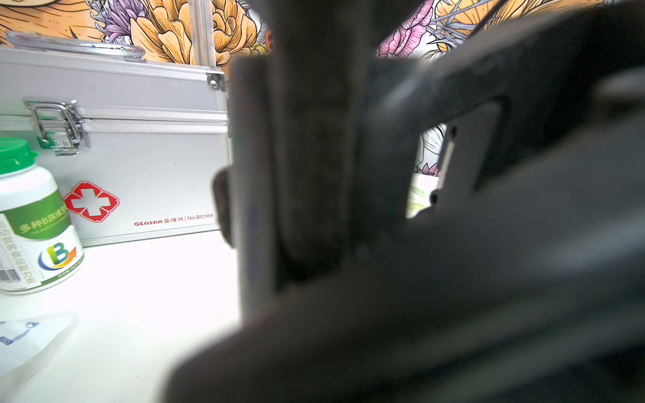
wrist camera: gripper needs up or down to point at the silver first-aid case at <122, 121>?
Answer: up
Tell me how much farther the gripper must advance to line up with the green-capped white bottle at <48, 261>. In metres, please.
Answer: 0.077 metres
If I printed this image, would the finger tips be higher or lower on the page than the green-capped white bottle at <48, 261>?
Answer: lower
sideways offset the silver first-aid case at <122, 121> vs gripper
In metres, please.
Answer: left: 0.169 metres
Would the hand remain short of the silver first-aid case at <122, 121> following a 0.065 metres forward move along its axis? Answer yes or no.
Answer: yes
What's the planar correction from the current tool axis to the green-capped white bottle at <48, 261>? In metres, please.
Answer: left: 0.215 metres and down: 0.038 metres
